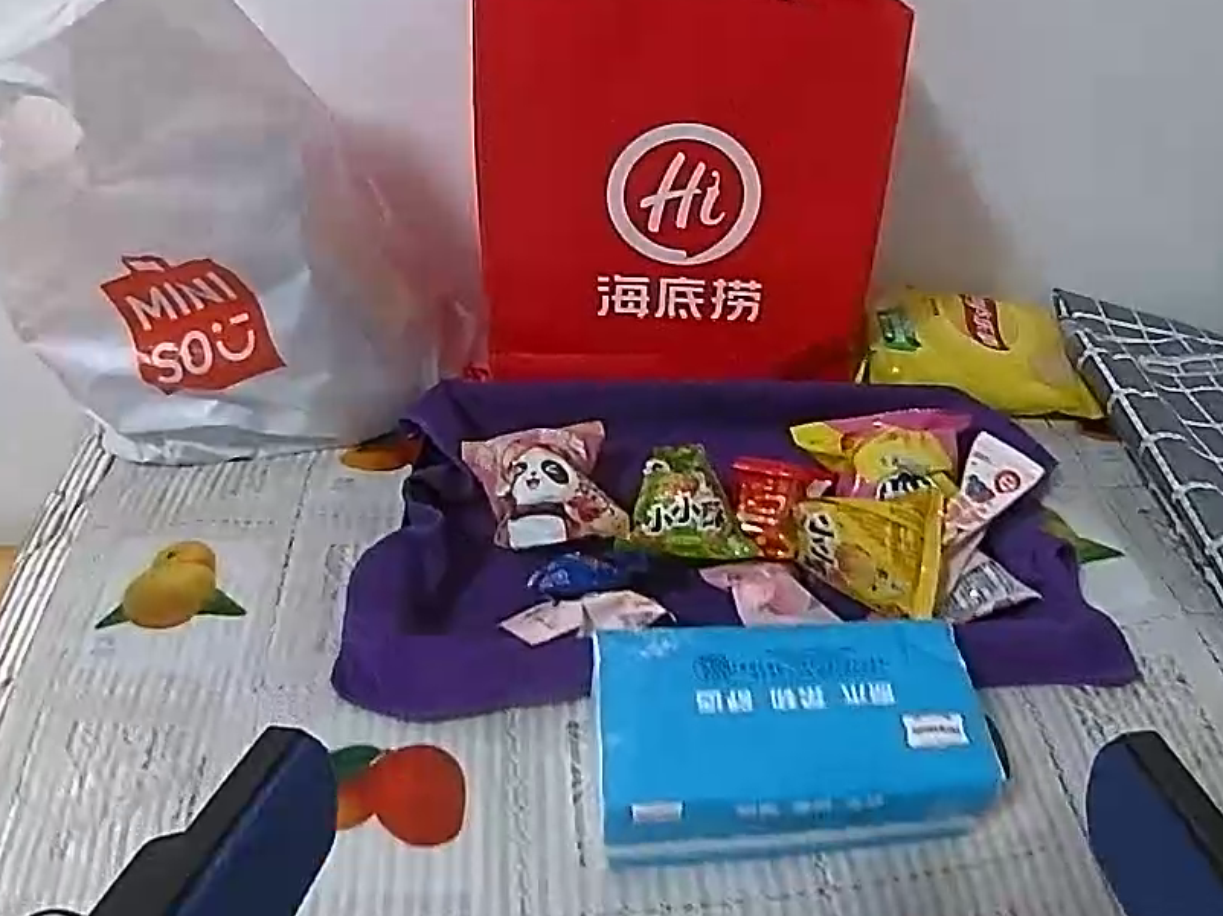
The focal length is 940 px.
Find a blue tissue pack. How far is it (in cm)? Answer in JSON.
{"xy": [790, 736], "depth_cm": 34.6}
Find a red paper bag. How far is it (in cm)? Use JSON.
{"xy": [688, 179], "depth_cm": 49.7}
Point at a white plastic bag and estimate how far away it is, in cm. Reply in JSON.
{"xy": [177, 269], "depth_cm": 43.0}
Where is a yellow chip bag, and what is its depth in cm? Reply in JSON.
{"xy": [970, 348], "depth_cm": 62.2}
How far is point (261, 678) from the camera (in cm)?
41.1
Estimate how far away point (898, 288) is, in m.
0.663
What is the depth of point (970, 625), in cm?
43.0
